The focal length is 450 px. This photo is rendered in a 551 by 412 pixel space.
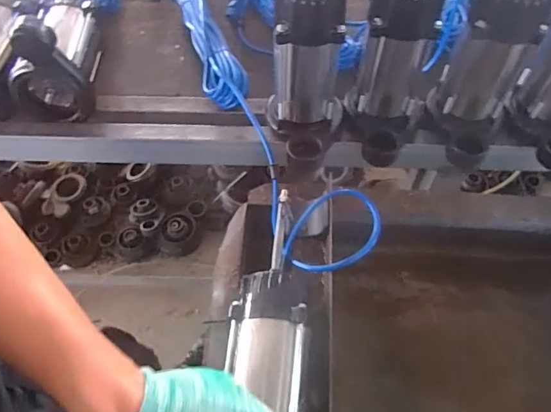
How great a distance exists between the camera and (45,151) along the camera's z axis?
76.0 cm

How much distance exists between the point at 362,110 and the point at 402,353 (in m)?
0.370

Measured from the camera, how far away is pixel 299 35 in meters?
0.579

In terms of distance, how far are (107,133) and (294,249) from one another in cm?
36.2

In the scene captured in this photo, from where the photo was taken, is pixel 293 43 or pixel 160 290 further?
pixel 160 290

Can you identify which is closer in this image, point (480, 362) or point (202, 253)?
point (480, 362)

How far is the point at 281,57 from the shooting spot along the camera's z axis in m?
0.624

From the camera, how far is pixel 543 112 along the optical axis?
0.681m

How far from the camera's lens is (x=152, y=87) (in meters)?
0.792

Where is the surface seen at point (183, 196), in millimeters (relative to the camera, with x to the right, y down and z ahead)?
(-313, -29, 1570)

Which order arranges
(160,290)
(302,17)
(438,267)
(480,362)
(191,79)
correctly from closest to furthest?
(302,17) < (480,362) < (438,267) < (191,79) < (160,290)

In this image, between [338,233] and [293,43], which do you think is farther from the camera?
[338,233]

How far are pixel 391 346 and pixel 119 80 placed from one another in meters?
0.628

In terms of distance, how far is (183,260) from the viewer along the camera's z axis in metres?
1.456

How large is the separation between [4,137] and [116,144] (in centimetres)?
17.5

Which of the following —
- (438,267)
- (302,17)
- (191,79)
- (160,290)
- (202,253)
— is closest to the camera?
(302,17)

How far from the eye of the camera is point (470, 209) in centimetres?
66.8

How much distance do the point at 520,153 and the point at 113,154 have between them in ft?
2.142

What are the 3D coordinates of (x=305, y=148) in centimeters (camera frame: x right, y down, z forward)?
(4.6, -8.6, 70.8)

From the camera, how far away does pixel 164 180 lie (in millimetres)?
1579

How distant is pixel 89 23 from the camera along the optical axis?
2.583ft

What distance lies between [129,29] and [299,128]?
0.429m

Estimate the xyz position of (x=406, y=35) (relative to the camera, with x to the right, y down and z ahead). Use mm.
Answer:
(167, -215, 600)
